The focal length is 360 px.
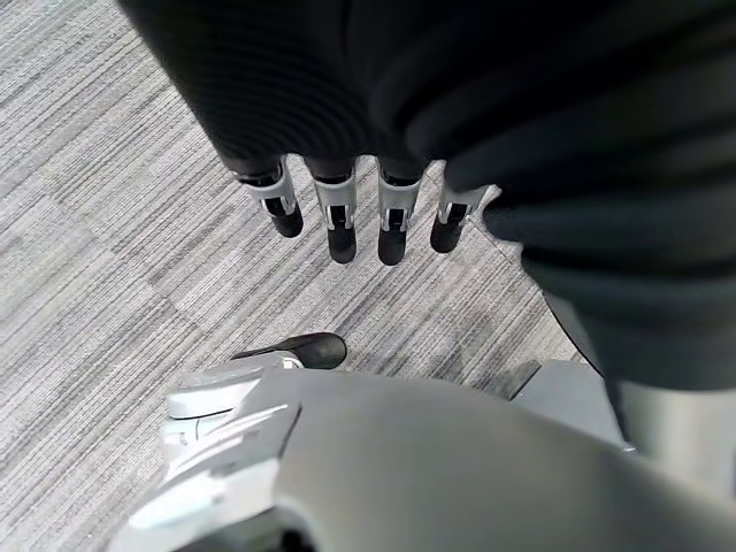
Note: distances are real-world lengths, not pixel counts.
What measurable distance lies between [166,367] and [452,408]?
54.5 centimetres

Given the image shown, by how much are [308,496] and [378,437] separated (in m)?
0.029

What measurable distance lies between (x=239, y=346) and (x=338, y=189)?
473 millimetres

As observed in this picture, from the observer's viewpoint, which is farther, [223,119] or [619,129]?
[223,119]

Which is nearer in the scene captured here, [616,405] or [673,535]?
[673,535]

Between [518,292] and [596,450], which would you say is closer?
[596,450]

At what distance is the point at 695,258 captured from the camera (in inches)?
2.53

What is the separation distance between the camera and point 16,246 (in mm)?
545

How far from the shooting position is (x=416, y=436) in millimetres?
115

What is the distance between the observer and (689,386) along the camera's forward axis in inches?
3.56

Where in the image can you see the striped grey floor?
(105, 230)

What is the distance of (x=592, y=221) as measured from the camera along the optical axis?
6.3 cm

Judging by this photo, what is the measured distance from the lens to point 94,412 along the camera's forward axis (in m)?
0.530

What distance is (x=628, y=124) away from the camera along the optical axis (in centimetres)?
5.0

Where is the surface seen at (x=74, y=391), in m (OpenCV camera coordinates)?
(-0.447, 0.141, 0.532)

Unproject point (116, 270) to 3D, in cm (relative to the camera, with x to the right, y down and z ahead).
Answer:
(-40.1, -3.9, 55.7)

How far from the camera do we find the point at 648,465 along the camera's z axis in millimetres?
102

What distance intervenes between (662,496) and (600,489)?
0.048 feet
